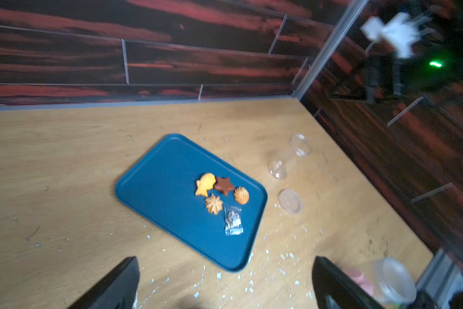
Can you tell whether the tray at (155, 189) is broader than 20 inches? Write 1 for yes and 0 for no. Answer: 0
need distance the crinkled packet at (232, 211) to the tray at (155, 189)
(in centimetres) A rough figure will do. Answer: roughly 18 centimetres
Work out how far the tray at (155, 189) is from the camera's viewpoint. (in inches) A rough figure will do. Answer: roughly 16 inches
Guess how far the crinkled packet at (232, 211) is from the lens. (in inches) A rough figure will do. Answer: roughly 16 inches
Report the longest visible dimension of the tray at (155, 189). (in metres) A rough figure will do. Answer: roughly 0.31 metres
